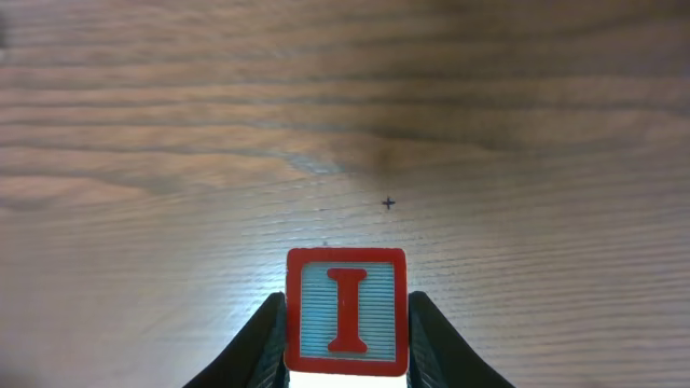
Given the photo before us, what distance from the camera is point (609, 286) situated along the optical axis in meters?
0.163

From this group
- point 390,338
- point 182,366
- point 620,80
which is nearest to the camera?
point 390,338

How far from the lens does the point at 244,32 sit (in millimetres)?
177

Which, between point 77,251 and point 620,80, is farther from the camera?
point 77,251

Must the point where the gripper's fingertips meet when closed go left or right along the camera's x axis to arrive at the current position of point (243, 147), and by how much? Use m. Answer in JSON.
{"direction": "left", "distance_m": 0.051}

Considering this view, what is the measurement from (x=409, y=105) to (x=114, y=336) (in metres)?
0.205

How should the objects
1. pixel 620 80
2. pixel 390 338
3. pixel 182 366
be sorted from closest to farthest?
1. pixel 390 338
2. pixel 620 80
3. pixel 182 366

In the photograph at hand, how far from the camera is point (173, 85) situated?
0.183 meters

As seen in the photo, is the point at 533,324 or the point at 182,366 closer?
the point at 533,324

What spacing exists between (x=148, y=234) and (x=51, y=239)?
6.0 cm

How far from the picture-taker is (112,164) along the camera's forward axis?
190 mm

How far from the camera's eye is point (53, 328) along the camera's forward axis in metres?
0.200

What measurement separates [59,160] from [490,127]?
230mm

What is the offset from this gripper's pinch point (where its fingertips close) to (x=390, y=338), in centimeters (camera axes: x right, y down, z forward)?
(1.1, -0.1, -1.5)

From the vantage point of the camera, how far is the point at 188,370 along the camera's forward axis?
0.191 m

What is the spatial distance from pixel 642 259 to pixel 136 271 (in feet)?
0.837

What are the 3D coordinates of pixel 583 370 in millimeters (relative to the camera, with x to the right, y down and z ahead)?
(117, 86, 167)

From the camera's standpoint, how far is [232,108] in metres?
0.180

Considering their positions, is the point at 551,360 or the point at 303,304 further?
the point at 551,360

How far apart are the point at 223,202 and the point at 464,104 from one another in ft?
0.428

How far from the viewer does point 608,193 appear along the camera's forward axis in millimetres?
161

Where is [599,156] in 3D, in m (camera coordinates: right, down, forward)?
(0.120, -0.016, 0.161)

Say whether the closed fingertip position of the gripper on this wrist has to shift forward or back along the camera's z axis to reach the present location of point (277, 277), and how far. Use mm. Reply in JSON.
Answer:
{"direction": "forward", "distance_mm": 88}

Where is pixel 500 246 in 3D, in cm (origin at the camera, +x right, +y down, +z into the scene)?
(7.7, 2.6, 16.8)

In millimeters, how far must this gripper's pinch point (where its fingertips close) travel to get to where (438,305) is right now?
95

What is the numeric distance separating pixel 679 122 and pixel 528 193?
0.234 ft

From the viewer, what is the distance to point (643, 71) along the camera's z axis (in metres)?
0.157
